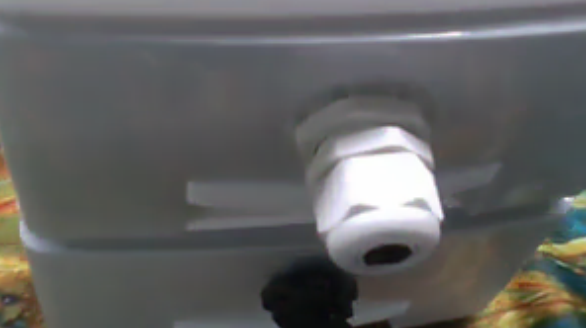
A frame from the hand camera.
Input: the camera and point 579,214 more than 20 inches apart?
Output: No.
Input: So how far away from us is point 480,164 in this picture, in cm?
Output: 23.3 centimetres.
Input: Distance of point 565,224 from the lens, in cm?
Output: 38.3 centimetres.
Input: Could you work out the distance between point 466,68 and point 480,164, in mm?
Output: 48 millimetres.
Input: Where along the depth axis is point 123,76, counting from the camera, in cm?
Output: 18.0 centimetres.
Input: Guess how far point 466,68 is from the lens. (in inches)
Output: 7.5 inches.
